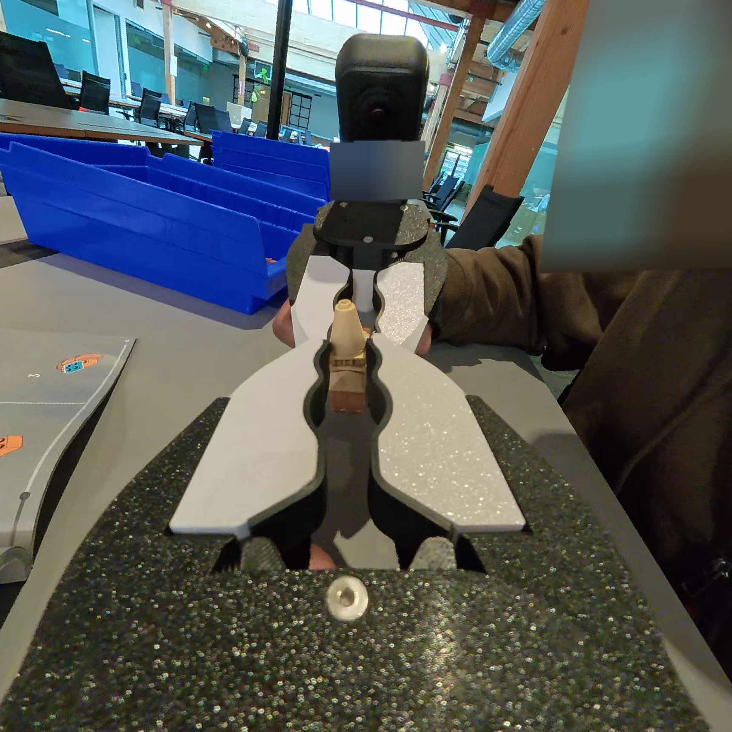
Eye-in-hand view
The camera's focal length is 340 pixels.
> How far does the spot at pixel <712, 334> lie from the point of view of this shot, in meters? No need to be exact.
0.25 m
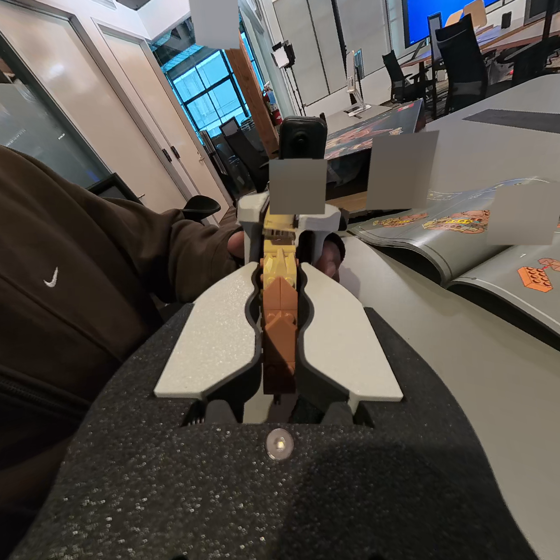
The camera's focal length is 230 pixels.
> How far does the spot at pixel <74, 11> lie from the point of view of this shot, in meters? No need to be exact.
2.15 m
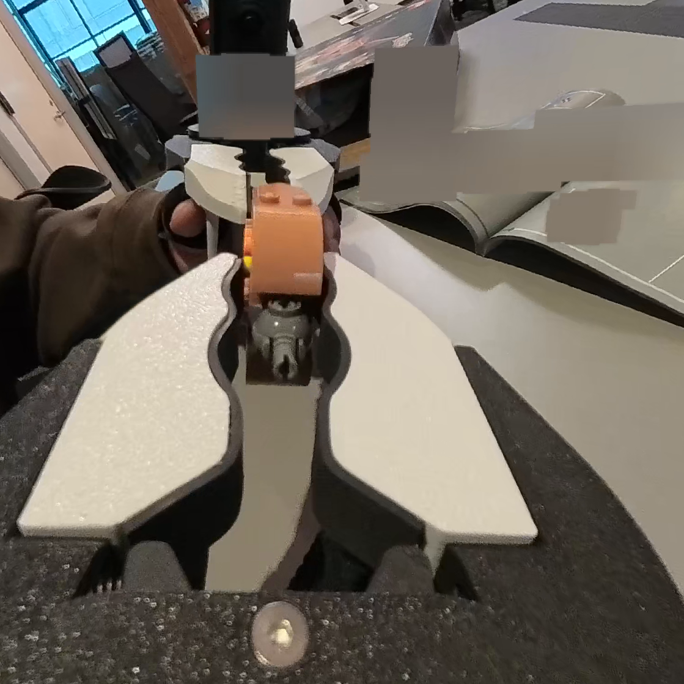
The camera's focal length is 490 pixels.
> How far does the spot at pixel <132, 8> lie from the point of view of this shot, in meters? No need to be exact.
4.34 m
